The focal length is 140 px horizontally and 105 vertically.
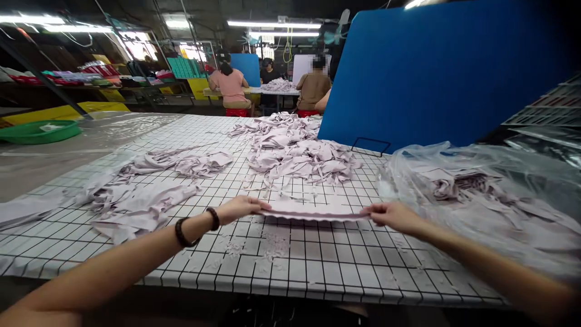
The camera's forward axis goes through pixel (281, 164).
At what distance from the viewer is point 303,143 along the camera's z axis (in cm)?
73.3

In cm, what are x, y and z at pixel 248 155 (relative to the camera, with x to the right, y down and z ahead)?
(-15.5, -5.8, 66.6)

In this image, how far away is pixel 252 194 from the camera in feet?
1.631

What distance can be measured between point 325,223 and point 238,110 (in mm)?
2410

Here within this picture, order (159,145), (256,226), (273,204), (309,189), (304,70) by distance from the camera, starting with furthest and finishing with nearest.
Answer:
(304,70), (159,145), (309,189), (273,204), (256,226)

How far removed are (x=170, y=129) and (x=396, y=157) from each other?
126.0cm

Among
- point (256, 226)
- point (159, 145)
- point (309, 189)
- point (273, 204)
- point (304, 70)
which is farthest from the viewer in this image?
point (304, 70)

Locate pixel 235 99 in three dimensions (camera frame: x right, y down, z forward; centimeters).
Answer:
(-63.5, -119.2, 196.7)

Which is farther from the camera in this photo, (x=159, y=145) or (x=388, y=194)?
(x=159, y=145)

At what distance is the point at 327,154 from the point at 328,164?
6.1cm

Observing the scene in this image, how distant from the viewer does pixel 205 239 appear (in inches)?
14.54

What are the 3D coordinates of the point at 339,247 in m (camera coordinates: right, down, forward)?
(0.148, 0.279, 0.363)

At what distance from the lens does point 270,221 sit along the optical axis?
41.7cm

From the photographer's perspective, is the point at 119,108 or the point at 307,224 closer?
the point at 307,224

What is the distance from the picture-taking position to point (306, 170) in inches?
23.43

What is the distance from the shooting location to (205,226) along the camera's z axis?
0.883 feet

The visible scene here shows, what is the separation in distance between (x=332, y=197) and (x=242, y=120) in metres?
0.985

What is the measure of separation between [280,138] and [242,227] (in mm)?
579

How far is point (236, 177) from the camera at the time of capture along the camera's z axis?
57.5 centimetres

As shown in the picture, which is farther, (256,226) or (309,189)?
(309,189)

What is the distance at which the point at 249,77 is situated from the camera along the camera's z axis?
2.283 m

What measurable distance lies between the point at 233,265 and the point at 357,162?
66.7 cm

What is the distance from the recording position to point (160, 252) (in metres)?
0.235
